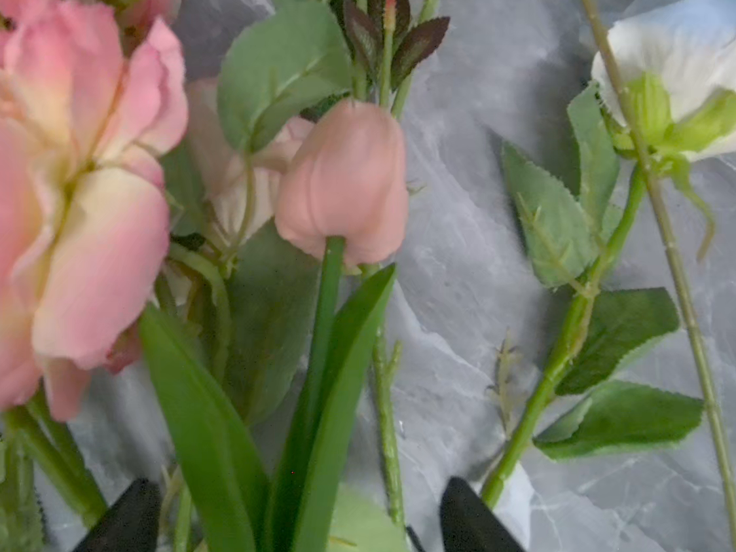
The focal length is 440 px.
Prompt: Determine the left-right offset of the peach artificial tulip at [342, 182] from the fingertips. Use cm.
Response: right 0.8

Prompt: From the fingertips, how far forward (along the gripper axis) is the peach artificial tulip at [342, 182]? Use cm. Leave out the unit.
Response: 3.2

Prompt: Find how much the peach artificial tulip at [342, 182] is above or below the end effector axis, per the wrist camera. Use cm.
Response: up 5.7

